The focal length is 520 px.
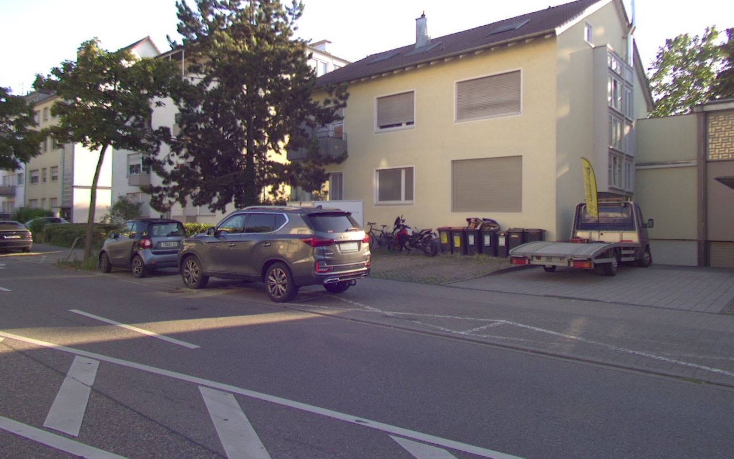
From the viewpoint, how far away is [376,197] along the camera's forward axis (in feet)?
75.8

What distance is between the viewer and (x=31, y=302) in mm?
8946

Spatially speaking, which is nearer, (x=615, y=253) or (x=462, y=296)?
(x=462, y=296)

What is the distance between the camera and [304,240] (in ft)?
31.1

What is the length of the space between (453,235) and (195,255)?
10.6m

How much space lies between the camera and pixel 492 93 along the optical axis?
1957 centimetres

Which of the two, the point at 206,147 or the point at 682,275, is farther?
the point at 206,147

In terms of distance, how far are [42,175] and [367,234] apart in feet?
158

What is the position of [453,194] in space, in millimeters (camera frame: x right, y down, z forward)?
(3390, -1333, 20514)

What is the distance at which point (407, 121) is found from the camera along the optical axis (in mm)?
21972

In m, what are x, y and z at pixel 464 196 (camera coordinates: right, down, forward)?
(3.76, -1.27, 20.38)

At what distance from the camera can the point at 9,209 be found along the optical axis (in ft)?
175

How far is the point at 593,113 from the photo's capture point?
21.1 meters

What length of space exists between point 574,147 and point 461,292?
35.5ft

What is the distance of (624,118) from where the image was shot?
2279 cm

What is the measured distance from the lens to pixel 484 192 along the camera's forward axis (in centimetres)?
1985

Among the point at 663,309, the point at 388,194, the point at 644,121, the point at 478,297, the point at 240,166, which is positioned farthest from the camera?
the point at 644,121

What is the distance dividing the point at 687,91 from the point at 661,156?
26.4 metres

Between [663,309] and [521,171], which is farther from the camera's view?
[521,171]

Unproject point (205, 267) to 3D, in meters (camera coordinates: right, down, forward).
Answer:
(-3.50, 0.81, 11.19)

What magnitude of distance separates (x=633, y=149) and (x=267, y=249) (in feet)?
66.3

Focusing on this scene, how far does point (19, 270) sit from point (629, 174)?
23.9 m

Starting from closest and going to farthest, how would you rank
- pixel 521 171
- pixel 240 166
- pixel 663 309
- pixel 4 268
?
pixel 663 309, pixel 4 268, pixel 521 171, pixel 240 166
